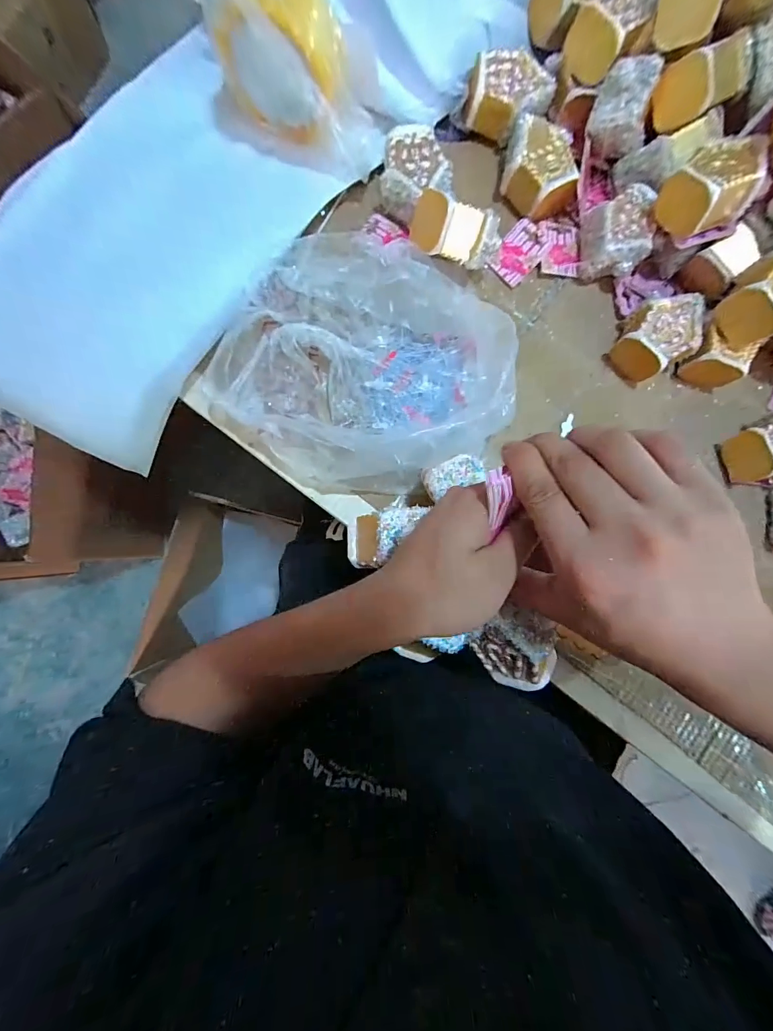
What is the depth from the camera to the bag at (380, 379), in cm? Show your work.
Opposite edges: (252, 293), (480, 453)
True size across the line of sight ≈ 26.4 cm
Size in pixels = √((480 − 252)² + (453 − 293)²) = 279 px
Focal length ≈ 390 px
Distance from the camera = focal length × true size ÷ size in pixels = 390 × 26.4 ÷ 279 = 36.9 cm
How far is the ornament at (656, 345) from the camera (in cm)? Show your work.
Opposite edges: (608, 365), (705, 307)
True size across the line of sight ≈ 11.7 cm
Size in pixels = √((705 − 608)² + (365 − 307)²) = 113 px
Distance from the camera = focal length × true size ÷ size in pixels = 390 × 11.7 ÷ 113 = 40.4 cm
